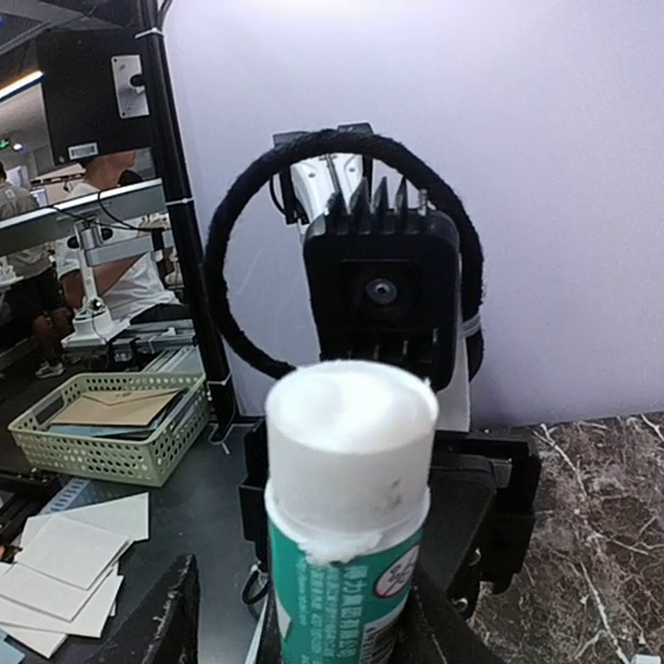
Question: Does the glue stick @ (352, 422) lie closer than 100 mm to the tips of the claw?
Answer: yes

